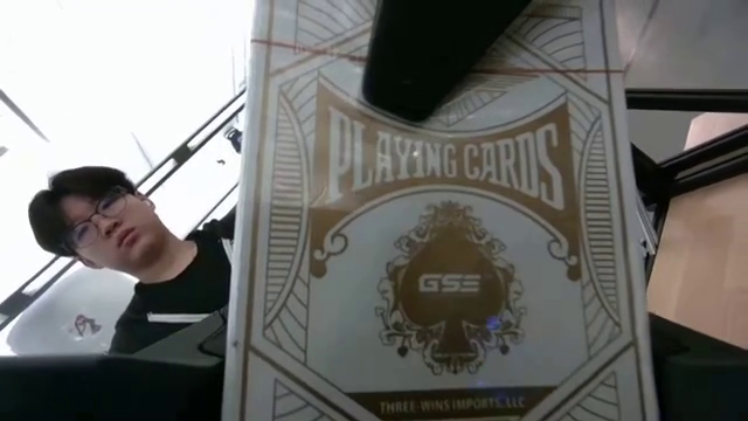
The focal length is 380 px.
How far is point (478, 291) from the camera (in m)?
0.056
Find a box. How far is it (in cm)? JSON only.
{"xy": [437, 294], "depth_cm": 5.6}
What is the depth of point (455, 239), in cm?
5.7
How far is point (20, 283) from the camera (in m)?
2.257
